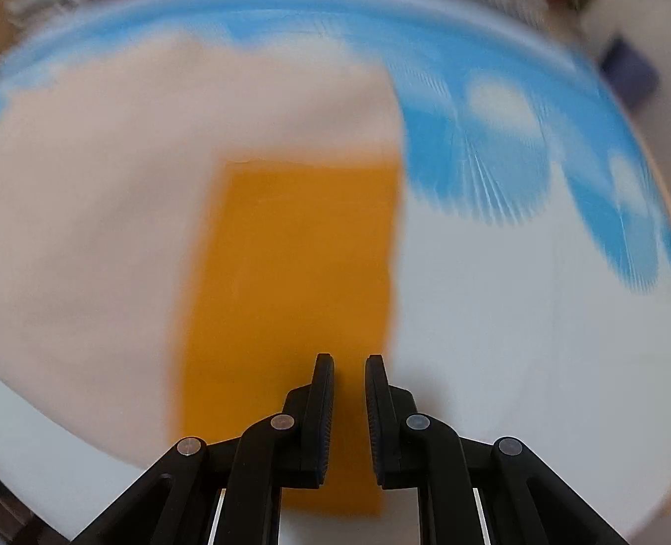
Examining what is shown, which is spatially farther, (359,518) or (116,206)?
(116,206)

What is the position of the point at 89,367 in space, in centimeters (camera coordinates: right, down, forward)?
(-18.3, 6.8, 16.3)

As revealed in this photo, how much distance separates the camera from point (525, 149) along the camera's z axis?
0.315 m

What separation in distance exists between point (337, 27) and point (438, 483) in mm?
538

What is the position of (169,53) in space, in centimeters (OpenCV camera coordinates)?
(-24.2, -31.7, 30.6)

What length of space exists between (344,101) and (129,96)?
27.0 cm

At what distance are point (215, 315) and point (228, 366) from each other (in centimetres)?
3.5

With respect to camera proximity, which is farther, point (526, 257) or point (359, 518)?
point (526, 257)

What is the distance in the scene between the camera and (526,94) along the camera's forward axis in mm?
378

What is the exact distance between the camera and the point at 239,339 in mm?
190

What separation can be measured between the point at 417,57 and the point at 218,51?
284 mm

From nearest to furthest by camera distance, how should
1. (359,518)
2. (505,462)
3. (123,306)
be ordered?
1. (505,462)
2. (359,518)
3. (123,306)

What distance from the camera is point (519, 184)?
288mm

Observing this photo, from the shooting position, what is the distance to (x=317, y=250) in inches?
8.70

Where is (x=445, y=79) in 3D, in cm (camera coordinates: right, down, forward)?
(15.1, -27.4, 34.7)

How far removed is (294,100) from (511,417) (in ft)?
1.178

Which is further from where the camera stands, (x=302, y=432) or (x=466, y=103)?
(x=466, y=103)

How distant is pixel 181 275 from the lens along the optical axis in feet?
0.658

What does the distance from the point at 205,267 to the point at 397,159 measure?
0.193 metres

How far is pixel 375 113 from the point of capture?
0.953 feet

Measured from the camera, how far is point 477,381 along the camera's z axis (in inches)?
8.12

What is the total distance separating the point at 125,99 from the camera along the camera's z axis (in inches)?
10.50

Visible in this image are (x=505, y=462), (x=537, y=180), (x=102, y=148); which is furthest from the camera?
(x=537, y=180)
